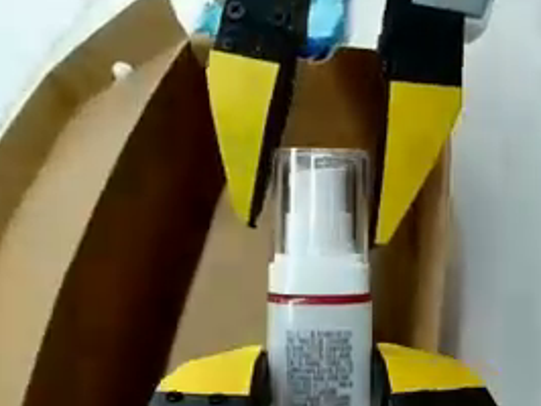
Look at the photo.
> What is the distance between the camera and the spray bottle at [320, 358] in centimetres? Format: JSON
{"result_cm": 10.8}
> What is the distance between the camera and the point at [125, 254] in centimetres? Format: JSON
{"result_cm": 21.4}
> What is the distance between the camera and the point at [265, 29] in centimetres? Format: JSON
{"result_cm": 11.4}
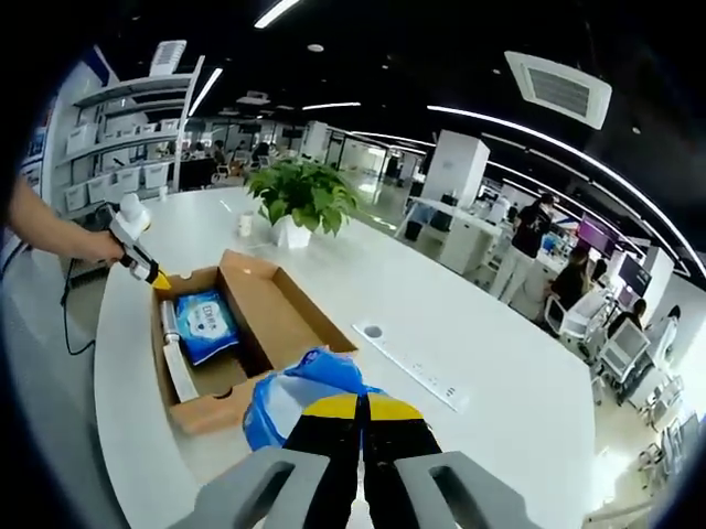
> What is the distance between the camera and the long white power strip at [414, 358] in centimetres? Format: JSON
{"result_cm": 46.9}
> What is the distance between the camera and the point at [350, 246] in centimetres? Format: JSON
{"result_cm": 92.4}
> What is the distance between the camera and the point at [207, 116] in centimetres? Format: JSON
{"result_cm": 390.3}
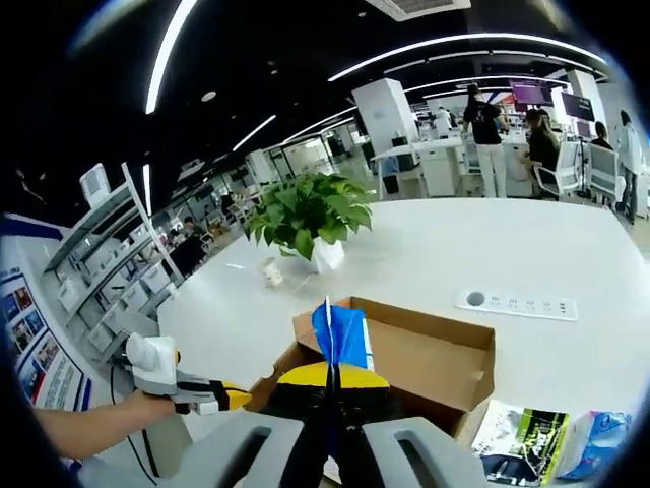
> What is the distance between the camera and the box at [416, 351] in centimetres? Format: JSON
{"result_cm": 30.5}
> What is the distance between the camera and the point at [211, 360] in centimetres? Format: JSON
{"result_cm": 51.2}
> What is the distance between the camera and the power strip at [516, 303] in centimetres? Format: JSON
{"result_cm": 31.6}
